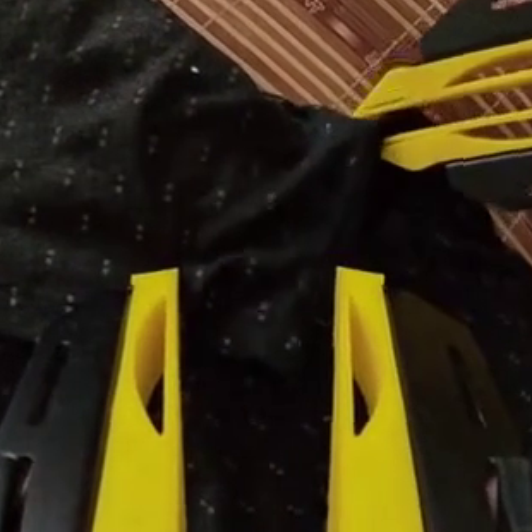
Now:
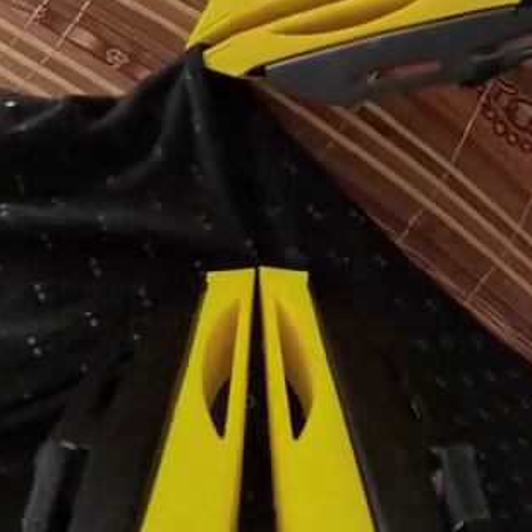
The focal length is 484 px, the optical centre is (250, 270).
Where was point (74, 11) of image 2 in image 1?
out of view
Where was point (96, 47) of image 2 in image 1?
out of view
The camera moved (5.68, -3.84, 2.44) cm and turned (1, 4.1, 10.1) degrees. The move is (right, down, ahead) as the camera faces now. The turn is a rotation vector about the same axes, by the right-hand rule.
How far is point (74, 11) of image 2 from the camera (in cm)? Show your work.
Match in image 1: out of view, so can't triangulate
Estimated depth: about 21.0 cm
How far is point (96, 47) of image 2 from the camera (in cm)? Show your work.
Match in image 1: out of view, so can't triangulate
Estimated depth: about 21.4 cm
